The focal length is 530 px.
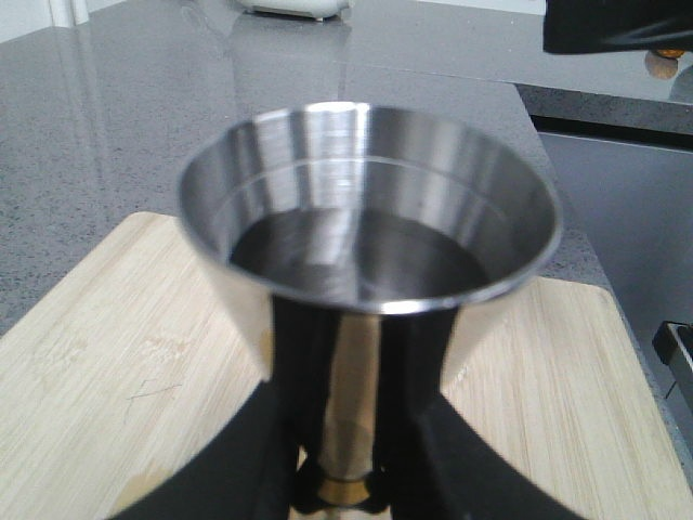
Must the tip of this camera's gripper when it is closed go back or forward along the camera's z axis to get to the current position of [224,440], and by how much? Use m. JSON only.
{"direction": "back", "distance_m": 0.039}

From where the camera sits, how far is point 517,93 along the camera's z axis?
66.3cm

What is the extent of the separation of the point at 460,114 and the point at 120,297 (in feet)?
1.413

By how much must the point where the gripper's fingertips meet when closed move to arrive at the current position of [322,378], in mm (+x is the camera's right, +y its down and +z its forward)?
(-2, -17, -56)

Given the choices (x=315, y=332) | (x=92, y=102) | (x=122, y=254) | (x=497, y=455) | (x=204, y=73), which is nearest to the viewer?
(x=315, y=332)

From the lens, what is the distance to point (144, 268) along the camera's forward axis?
0.275 meters

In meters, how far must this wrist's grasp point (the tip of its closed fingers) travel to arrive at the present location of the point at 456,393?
0.119

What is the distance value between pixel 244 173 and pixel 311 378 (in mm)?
33

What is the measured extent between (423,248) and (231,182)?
32 millimetres

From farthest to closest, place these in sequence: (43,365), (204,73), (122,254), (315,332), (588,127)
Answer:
(588,127)
(204,73)
(122,254)
(43,365)
(315,332)

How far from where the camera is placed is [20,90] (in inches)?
20.46

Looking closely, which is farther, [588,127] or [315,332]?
[588,127]

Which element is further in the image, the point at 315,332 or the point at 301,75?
the point at 301,75

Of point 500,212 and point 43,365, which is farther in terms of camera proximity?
point 43,365

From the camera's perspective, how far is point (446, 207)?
87mm

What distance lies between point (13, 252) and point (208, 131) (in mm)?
211

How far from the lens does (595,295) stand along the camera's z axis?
28.8 cm

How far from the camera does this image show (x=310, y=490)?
3.45 inches

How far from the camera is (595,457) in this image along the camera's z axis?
0.664 ft

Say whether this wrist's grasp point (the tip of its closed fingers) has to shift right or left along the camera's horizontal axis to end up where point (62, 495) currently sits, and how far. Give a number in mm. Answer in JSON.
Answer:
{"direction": "left", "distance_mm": 91}

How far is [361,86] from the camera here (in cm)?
63.2

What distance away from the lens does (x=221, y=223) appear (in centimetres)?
7.4

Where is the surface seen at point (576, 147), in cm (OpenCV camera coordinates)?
(32.2, -12.7, 75.5)

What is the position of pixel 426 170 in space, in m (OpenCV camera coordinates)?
(0.013, -0.011, 0.087)

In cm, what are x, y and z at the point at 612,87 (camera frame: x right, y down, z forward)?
(35.9, -20.4, 73.0)

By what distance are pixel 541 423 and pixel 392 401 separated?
0.174 metres

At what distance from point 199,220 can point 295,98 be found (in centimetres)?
53.3
